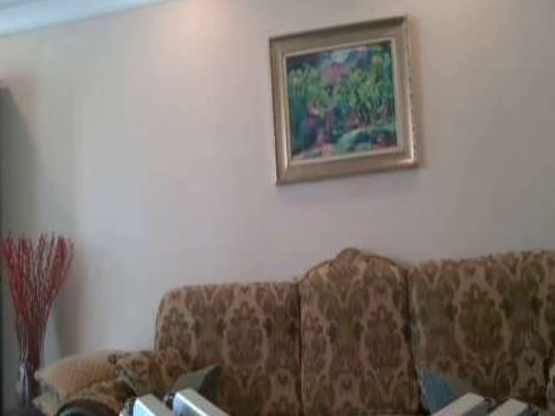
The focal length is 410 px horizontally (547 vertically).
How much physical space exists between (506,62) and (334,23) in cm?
94.3

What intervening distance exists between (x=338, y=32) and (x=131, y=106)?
4.153 ft

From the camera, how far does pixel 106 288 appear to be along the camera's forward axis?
2.422 meters

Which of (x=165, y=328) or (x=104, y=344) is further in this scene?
(x=104, y=344)

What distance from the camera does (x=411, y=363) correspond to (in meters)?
1.799

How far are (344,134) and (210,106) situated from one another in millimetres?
794

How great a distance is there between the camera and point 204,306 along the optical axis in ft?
6.623

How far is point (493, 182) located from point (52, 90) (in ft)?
8.656

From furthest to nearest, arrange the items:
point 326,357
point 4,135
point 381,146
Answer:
point 4,135 → point 381,146 → point 326,357

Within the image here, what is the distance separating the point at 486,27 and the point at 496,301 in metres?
1.161

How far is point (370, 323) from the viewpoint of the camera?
6.131 feet

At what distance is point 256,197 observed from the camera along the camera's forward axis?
2.339 meters

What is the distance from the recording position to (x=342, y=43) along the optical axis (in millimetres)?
2332

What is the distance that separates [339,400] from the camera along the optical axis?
1.789 meters

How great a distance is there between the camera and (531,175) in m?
2.103

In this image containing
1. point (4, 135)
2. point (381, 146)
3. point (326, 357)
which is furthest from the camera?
point (4, 135)

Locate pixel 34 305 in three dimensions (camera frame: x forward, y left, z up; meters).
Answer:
(2.317, 1.361, -0.413)

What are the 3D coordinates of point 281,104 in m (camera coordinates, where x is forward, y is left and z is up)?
(2.359, -0.026, 0.439)

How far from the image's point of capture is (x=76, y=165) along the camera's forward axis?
8.375 ft

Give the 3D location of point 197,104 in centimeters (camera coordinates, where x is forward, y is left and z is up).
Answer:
(245.8, 46.8, 45.4)

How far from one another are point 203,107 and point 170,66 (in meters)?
0.290
